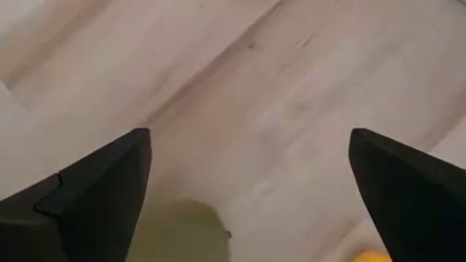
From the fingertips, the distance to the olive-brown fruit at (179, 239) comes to 13.2cm.
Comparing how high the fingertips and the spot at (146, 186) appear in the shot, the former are higher.
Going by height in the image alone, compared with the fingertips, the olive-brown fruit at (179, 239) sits lower.
